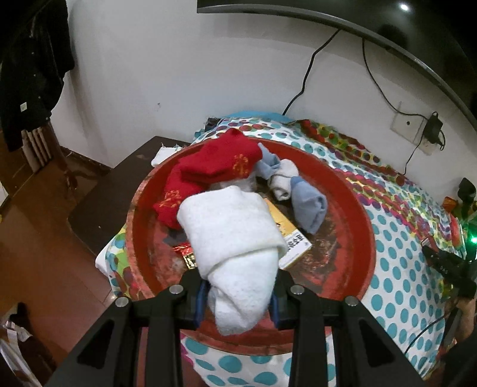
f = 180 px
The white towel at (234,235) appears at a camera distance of 85 millimetres.
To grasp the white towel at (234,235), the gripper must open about 45 millimetres.
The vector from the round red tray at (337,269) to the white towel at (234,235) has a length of 188 millimetres.
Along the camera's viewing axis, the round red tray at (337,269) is 201 millimetres out.
